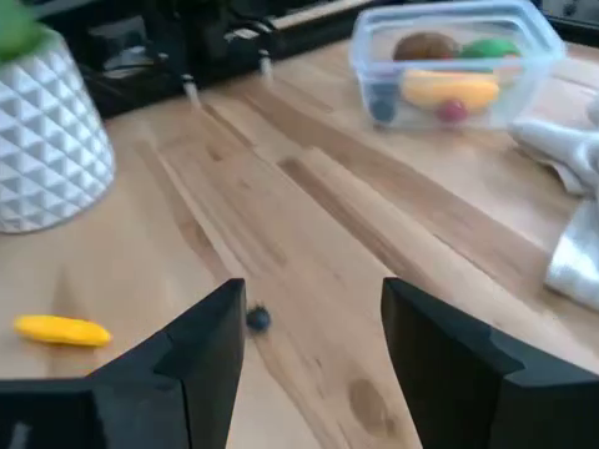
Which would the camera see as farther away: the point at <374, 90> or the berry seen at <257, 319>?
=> Looks like the point at <374, 90>.
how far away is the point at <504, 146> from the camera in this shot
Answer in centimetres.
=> Depth: 34.8 cm.
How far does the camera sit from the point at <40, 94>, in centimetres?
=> The depth is 28.2 cm.
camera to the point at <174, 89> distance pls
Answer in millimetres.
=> Around 499 mm.
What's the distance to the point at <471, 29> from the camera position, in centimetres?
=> The camera is 44.4 cm from the point at <471, 29>.
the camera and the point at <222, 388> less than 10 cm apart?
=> yes
